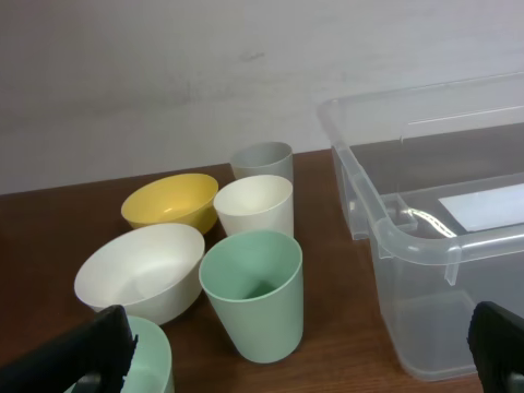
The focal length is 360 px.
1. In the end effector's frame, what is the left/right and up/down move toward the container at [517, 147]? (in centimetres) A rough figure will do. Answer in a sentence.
The in-plane displacement from the gripper axis to the container at [517, 147] amounts to 27 cm to the right and 7 cm down.
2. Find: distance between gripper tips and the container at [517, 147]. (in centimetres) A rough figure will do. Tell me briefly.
roughly 45 cm
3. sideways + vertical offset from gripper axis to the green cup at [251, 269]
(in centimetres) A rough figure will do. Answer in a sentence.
The in-plane displacement from the gripper axis to the green cup at [251, 269] amounts to 4 cm to the left and 11 cm down.
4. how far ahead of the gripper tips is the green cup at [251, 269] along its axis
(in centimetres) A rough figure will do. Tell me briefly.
About 17 cm.
